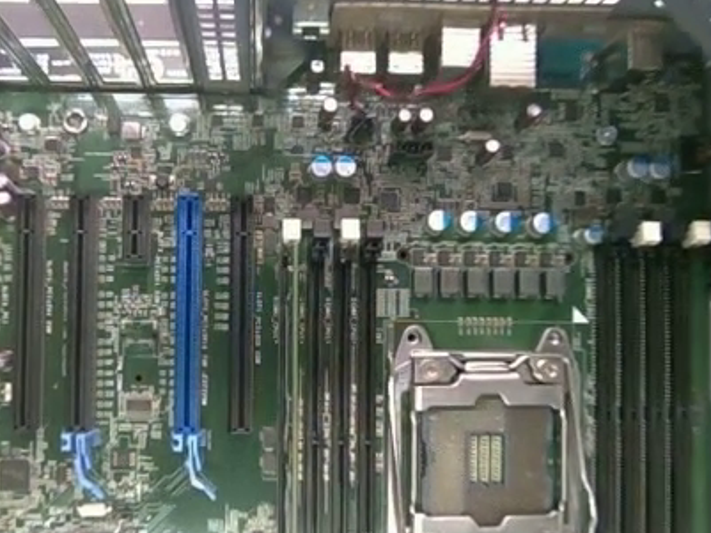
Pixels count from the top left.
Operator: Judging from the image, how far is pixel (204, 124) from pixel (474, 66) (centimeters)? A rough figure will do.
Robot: Approximately 10 centimeters.
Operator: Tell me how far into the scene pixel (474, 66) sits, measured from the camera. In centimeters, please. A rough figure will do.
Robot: Approximately 27 centimeters.
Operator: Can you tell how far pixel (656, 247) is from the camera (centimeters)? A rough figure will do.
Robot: Approximately 28 centimeters.
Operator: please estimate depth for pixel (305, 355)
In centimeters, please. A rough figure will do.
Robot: Approximately 27 centimeters.
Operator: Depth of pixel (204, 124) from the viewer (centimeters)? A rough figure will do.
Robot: Approximately 28 centimeters.
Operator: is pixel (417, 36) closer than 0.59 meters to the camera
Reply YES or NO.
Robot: YES.
